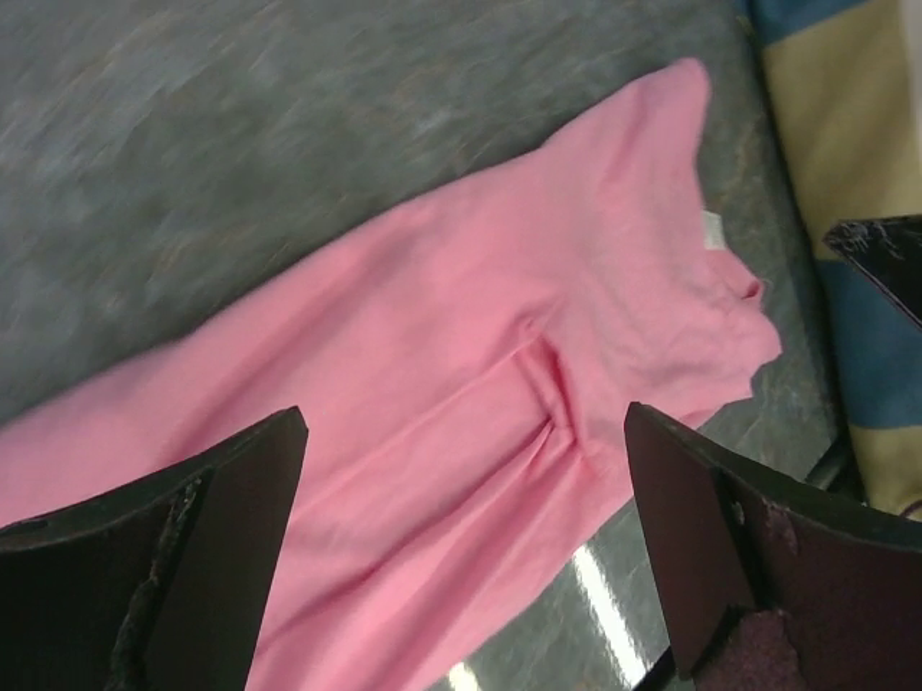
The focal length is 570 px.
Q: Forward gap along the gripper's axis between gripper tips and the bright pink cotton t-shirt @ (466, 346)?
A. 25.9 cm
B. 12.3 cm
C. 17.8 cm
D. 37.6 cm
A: B
